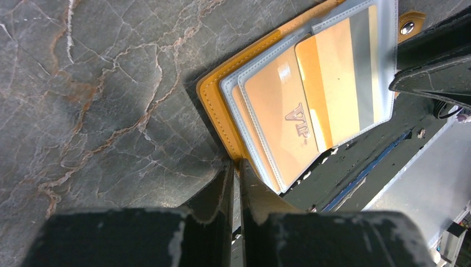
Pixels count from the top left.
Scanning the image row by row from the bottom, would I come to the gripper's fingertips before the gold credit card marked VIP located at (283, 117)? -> yes
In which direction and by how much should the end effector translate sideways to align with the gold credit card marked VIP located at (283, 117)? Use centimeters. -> right: 2.8
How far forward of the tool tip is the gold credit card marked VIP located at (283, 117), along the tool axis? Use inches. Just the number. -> 0.7
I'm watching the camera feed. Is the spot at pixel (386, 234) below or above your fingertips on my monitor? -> below
